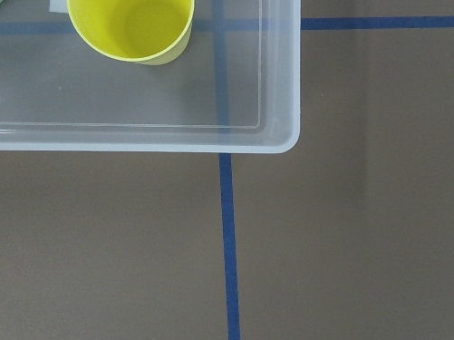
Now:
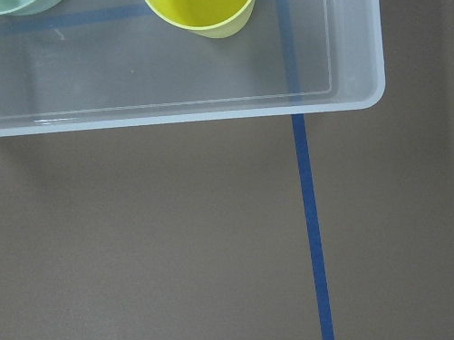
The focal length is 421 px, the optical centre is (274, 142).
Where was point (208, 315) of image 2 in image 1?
[117, 339]
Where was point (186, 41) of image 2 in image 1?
[119, 64]
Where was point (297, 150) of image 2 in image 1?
[221, 181]
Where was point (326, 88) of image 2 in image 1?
[254, 123]
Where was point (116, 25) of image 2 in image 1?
[48, 41]
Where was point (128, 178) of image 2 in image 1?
[45, 195]
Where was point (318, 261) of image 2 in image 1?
[232, 290]
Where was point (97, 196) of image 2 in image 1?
[11, 211]
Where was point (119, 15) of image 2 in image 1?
[52, 31]
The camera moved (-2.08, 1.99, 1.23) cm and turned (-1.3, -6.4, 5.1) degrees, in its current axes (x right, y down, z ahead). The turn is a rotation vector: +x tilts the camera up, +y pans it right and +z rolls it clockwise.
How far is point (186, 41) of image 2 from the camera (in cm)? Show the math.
Match in image 1: (119, 64)
Lens distortion: small
Corrected for the turn = (119, 64) rotated by (1.3, 6.4, -5.1) degrees = (163, 69)
Disparity in y = 69 - 41 = 28 px
Pixels from centre = 69 - 142 = -73 px
Depth = (focal length * move down - pixels from centre * move ahead) / disparity = (421 * 1.99 - (-73) * 1.23) / 28 = (837.79 - (-89.79)) / 28 = 927.58 / 28 = 33.1 cm
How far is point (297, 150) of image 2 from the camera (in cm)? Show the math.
Match in image 1: (221, 181)
Lens distortion: small
Corrected for the turn = (221, 181) rotated by (1.3, 6.4, -5.1) degrees = (272, 174)
Disparity in x = 272 - 297 = -25 px
Pixels from centre = 272 - 274 = -2 px
Depth = (focal length * move right - pixels from centre * move ahead) / disparity = (421 * (-2.08) - (-2) * 1.23) / (-25) = (-875.68 - (-2.46)) / (-25) = -873.22 / (-25) = 34.9 cm
